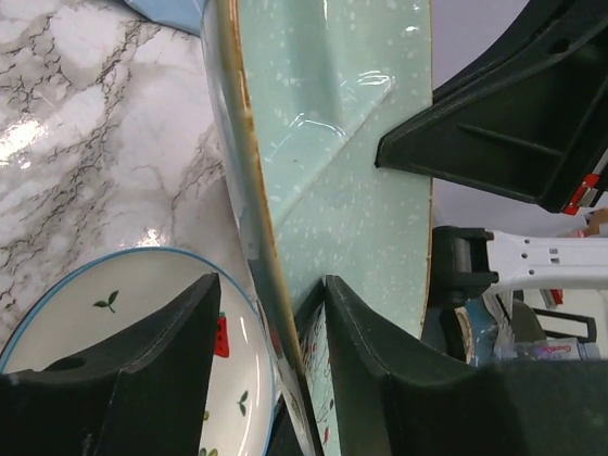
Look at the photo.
Okay, how far behind the point at column 189, row 376 does the point at column 76, row 19 sit?
(a) 8 inches
(b) 15 inches
Answer: a
How far is the point at column 134, row 318 from where the picture was taken?
(a) 1 inch
(b) 6 inches
(c) 3 inches
(d) 11 inches
Answer: d
Which is at less depth: the point at column 567, row 350 or the point at column 22, row 339?
(a) the point at column 567, row 350
(b) the point at column 22, row 339
Answer: b
what depth is the point at column 361, row 194 at
(a) 7 inches
(b) 4 inches
Answer: a
Work out how far the point at column 157, row 216 is from the camera's viewpoint.
(a) 13 inches
(b) 28 inches
Answer: a
